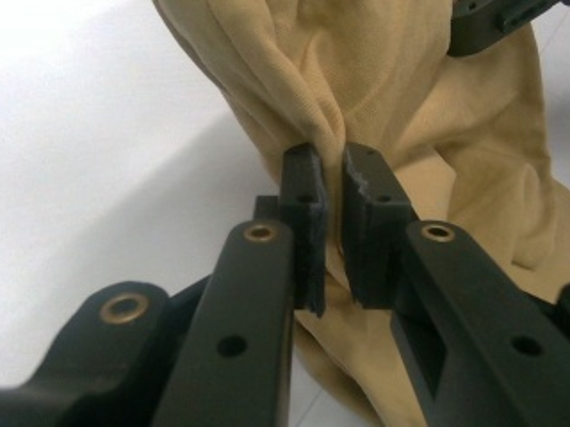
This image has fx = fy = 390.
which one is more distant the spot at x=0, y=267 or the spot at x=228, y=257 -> The spot at x=0, y=267
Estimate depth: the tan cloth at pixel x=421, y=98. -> 13.9 cm
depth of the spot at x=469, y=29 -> 14.1 cm
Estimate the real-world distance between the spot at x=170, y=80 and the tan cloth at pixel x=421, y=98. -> 12.9 cm
